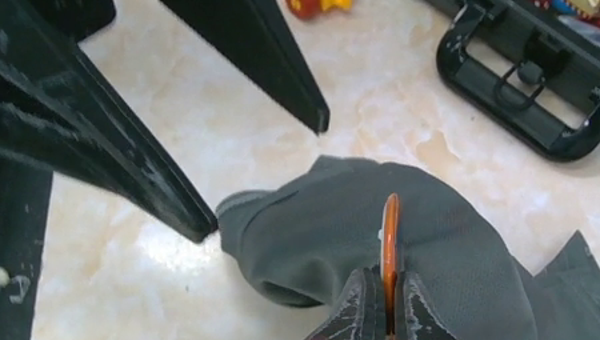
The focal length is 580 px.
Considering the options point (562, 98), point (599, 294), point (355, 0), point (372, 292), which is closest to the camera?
point (372, 292)

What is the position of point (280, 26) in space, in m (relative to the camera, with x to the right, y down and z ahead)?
(-0.005, -0.041, 0.173)

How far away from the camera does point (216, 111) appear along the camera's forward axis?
408 mm

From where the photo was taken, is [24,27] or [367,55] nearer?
[24,27]

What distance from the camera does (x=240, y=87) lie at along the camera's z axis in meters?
0.420

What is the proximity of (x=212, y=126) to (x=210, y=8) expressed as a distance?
21.9 centimetres

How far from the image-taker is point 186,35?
1.455ft

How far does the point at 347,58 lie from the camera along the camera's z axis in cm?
43.9

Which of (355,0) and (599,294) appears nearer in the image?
(599,294)

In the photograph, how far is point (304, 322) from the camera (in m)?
0.331

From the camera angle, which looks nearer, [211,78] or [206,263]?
[206,263]

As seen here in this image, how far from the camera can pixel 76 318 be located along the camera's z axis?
33.2cm

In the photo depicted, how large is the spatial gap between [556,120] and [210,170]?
23.9 cm

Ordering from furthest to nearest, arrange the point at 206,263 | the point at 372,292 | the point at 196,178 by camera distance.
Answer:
the point at 196,178 → the point at 206,263 → the point at 372,292

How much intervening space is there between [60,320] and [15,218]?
0.074m

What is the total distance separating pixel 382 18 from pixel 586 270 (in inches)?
10.01

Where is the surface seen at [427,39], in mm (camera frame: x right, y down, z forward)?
(101, -104, 454)

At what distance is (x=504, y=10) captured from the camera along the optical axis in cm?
40.5

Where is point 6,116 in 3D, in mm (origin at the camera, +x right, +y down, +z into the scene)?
(-78, -14, 173)

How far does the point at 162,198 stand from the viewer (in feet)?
0.518

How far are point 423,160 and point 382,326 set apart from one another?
297 millimetres

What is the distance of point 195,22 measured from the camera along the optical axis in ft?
0.649

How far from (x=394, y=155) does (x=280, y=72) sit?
22.7 centimetres
